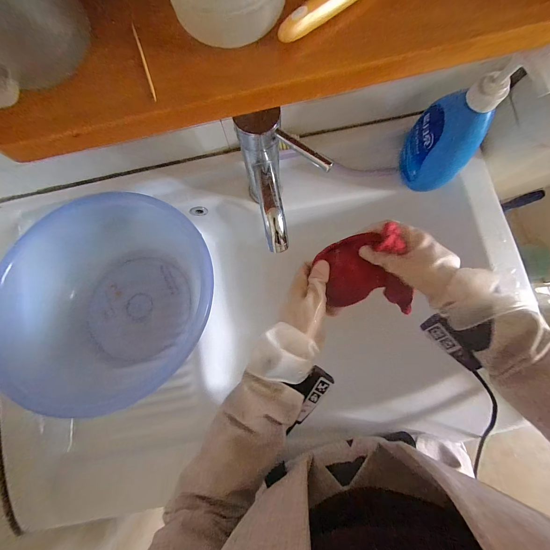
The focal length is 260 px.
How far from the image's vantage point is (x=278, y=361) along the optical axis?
0.966 ft

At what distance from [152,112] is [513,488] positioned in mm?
1654

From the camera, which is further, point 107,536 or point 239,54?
point 107,536

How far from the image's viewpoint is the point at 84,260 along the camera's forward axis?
1.541 feet

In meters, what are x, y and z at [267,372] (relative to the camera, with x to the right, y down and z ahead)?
(-0.009, 0.110, 0.293)

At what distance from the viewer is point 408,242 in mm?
317

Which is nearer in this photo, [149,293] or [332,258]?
[332,258]

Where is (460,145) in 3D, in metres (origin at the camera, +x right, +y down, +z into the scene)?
(0.239, -0.166, 0.335)

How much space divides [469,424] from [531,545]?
308 millimetres

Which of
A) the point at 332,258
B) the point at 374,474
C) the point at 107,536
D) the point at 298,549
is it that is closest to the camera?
the point at 298,549

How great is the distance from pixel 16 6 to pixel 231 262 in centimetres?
48.9

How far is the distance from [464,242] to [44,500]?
779mm

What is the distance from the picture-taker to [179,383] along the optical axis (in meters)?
0.421

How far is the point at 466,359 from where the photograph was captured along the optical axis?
1.018 feet

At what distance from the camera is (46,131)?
0.544 feet

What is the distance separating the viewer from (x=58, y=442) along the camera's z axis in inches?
16.34

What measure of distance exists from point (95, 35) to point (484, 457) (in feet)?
5.519

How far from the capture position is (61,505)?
426mm

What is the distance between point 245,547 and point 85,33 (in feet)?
1.171

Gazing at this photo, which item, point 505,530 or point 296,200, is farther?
point 296,200

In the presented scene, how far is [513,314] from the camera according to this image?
0.865ft

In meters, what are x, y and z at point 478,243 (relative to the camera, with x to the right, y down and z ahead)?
(0.321, -0.050, 0.411)

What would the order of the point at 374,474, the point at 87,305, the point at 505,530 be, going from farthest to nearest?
the point at 87,305, the point at 374,474, the point at 505,530
